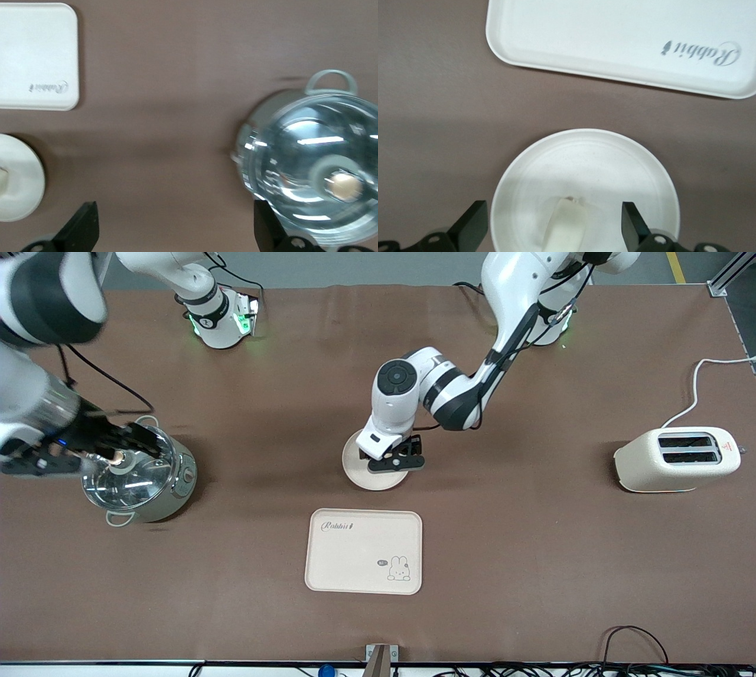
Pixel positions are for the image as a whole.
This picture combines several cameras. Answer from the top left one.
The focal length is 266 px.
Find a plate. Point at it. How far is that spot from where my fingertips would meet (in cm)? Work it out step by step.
Where the fingertips would meet: at (176, 205), depth ≈ 16.4 cm
Plate: at (20, 182), depth ≈ 58.6 cm
Forward = object depth − fingertip depth = 58.6 − 16.4 = 42.2 cm
Right of the fingertips ≈ -37.6 cm
Down from the fingertips ≈ 10.5 cm
Straight-line distance = √(forward² + right² + down²) = √(42.2² + (-37.6)² + 10.5²) = 57.5 cm
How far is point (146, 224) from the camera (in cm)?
57.9
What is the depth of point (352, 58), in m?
0.504
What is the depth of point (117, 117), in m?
0.558
